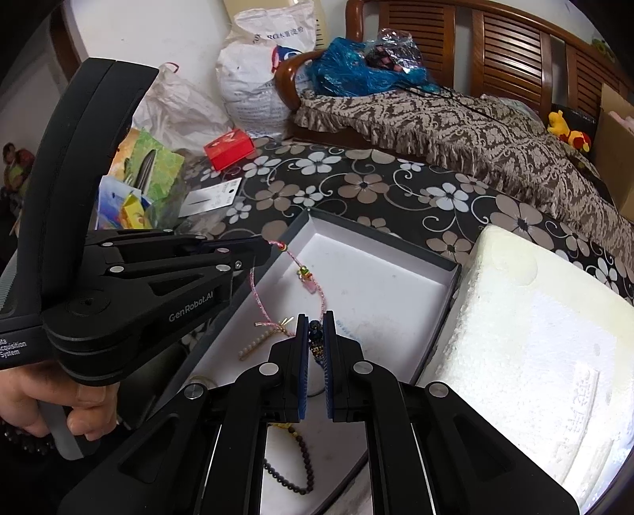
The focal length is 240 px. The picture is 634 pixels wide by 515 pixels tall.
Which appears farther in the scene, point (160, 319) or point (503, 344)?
point (503, 344)

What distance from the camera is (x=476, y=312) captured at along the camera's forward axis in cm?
11.3

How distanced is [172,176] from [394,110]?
2.269ft

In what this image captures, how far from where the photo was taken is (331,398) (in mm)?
71

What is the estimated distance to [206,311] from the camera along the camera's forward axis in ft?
0.31

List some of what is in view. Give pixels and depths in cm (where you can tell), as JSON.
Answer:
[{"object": "pearl hair clip", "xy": [258, 344], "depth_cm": 22.5}, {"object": "pink braided cord bracelet", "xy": [277, 291]}, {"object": "white foam block", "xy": [535, 317]}, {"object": "dark blue beaded bracelet", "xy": [316, 341]}]

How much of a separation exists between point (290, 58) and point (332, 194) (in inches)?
32.51

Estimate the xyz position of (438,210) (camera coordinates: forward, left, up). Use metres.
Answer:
(0.276, -0.154, 0.065)

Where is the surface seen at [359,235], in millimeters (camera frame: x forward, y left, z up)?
(244, -43, 27)

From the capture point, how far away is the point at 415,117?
605 mm

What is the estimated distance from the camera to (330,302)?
23.5cm

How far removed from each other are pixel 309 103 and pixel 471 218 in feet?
2.51

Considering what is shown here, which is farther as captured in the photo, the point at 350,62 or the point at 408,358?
the point at 350,62

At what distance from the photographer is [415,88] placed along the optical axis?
2.586 feet

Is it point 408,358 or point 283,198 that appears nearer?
point 408,358

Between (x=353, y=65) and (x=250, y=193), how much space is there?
2.592 ft

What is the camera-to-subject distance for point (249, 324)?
238mm

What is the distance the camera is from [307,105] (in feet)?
2.52
